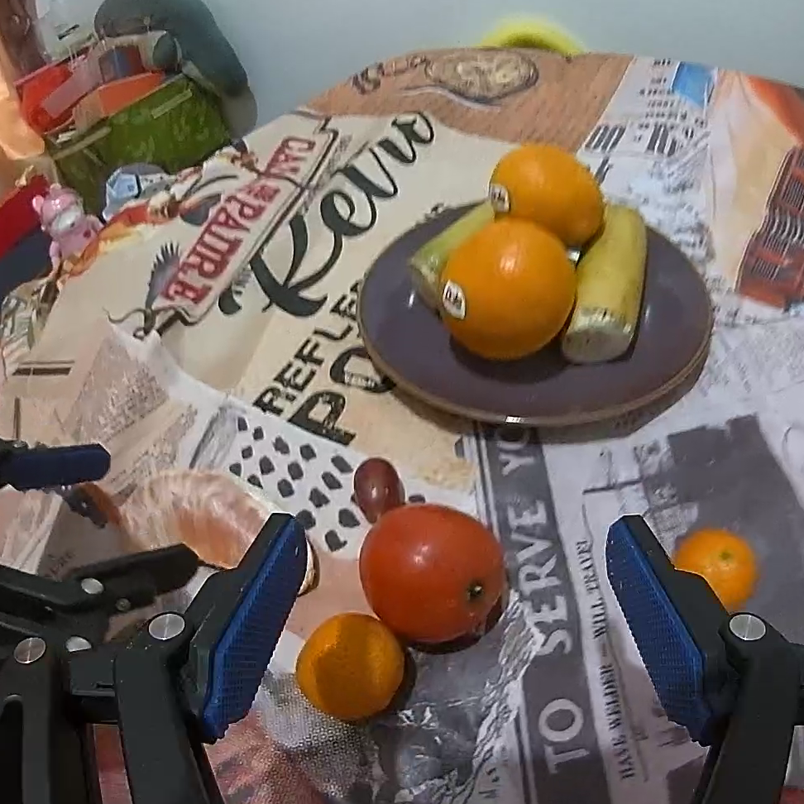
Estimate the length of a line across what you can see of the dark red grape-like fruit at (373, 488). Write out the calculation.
Actual size ≈ 2.2 cm
Edges: (353, 501), (398, 474)
Apparent size = √((398 − 353)² + (501 − 474)²) = 52 px
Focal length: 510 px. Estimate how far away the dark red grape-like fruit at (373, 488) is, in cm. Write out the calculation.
Distance = focal length × actual size / apparent size = 510 × 2.2 / 52 = 21.6 cm
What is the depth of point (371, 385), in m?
0.26
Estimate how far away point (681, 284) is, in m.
0.27
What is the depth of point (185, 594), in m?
0.18
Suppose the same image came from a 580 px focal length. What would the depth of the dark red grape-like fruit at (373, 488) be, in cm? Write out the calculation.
Distance = focal length × actual size / apparent size = 580 × 2.2 / 52 = 24.5 cm
